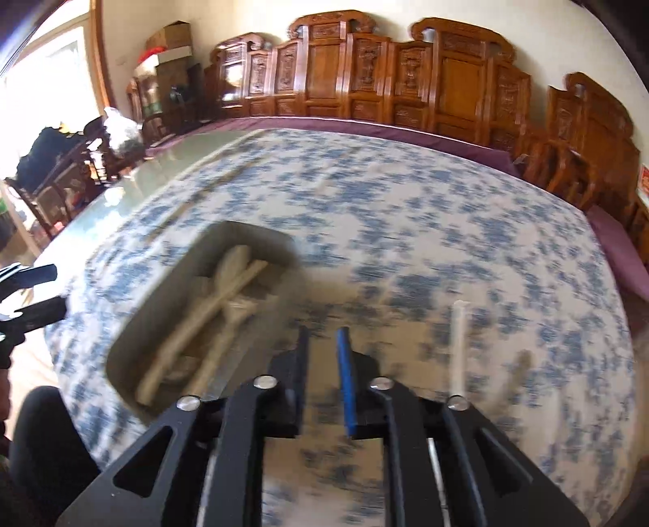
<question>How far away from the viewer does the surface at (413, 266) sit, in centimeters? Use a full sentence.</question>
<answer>The estimated depth of the surface at (413, 266) from the camera is 27.4 centimeters.</answer>
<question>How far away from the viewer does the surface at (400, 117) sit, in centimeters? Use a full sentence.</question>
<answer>The estimated depth of the surface at (400, 117) from the camera is 100.7 centimeters.</answer>
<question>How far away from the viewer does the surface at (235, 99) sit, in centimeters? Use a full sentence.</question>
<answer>The estimated depth of the surface at (235, 99) from the camera is 134.4 centimeters.</answer>
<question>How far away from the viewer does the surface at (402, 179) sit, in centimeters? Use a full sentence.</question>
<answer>The estimated depth of the surface at (402, 179) from the camera is 41.1 centimeters.</answer>
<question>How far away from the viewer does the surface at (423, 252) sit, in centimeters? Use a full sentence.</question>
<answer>The estimated depth of the surface at (423, 252) from the camera is 28.7 centimeters.</answer>
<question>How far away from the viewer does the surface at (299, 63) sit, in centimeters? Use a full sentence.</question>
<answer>The estimated depth of the surface at (299, 63) from the camera is 104.5 centimeters.</answer>
